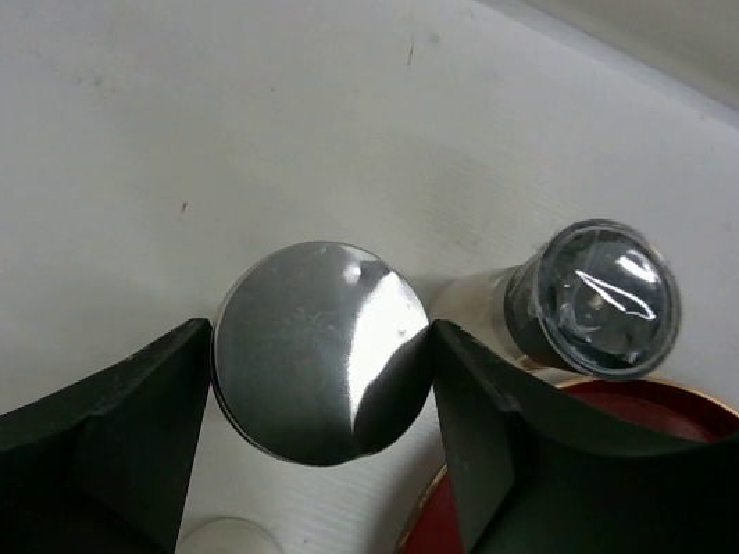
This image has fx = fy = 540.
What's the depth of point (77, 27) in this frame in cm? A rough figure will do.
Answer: 31 cm
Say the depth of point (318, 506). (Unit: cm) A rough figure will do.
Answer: 29 cm
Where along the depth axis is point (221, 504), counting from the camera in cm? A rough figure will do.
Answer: 28 cm
